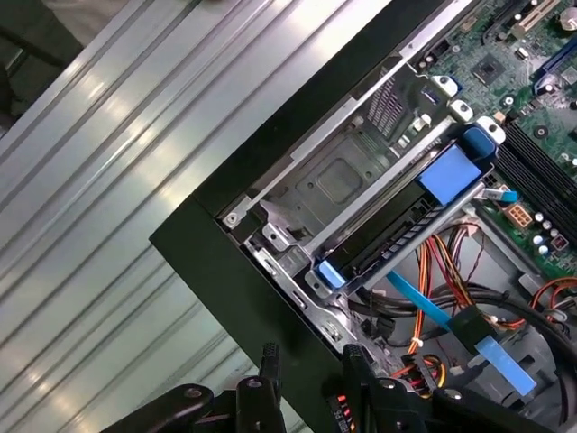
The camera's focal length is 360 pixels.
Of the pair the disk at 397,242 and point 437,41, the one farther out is point 437,41.
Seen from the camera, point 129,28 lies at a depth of 384 mm.
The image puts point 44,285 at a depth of 400 mm.
